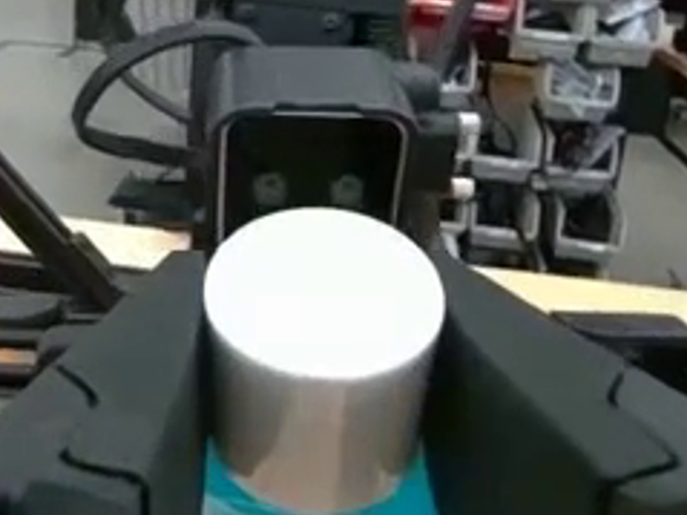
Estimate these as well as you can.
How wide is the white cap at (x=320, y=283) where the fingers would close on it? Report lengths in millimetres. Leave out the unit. 19
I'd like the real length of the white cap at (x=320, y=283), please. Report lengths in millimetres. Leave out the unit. 28
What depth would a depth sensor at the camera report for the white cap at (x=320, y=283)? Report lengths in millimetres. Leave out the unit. 85
